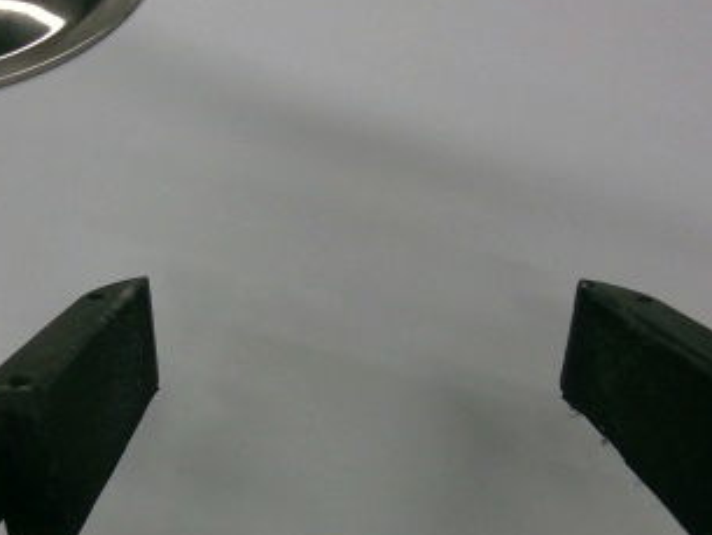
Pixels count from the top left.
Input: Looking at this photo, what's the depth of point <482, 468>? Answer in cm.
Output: 11.3 cm
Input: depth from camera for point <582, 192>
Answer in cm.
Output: 15.3 cm
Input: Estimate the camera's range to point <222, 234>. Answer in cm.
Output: 13.0 cm
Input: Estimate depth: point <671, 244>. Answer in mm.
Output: 149 mm
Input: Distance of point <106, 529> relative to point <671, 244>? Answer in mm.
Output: 159 mm
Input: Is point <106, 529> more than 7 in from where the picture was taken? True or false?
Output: false
